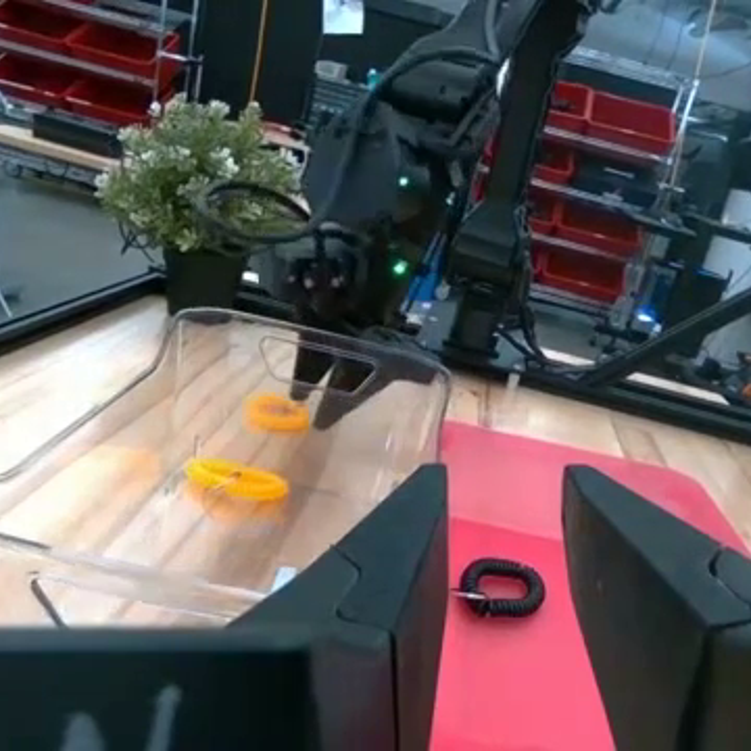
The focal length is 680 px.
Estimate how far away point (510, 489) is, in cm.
47.8
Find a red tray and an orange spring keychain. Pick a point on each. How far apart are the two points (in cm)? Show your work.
Red tray: pixel (631, 124), depth ≈ 381.2 cm
Orange spring keychain: pixel (278, 416), depth ≈ 46.3 cm
Offset across the image ≈ 187.8 cm
Depth offset = 381.2 − 46.3 = 334.9 cm
Distance = √(offset across the image² + depth offset²) = √(187.8² + 334.9²) = 384.0 cm
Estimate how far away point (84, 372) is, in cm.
53.3
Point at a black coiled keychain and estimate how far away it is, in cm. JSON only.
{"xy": [491, 566], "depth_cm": 41.9}
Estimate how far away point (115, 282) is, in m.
0.701
